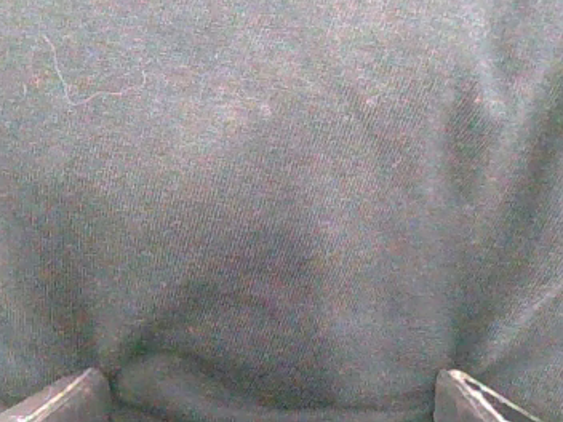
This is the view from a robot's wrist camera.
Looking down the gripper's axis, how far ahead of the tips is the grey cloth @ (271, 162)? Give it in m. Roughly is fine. 0.03 m
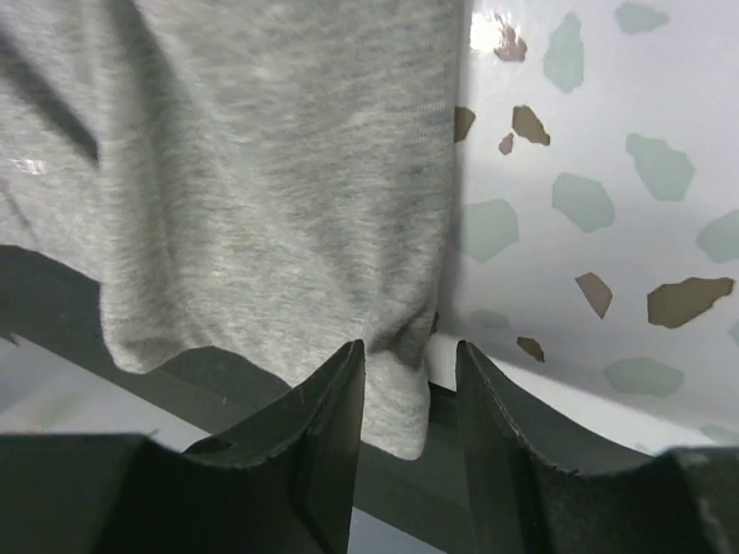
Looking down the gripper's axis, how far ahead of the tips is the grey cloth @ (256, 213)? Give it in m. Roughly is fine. 0.03 m
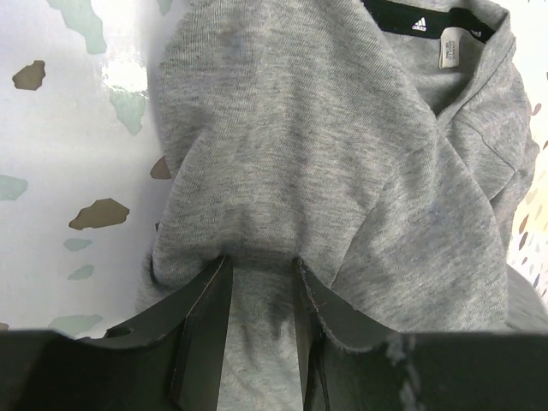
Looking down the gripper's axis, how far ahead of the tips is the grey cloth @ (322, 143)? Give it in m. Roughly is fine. 0.03 m
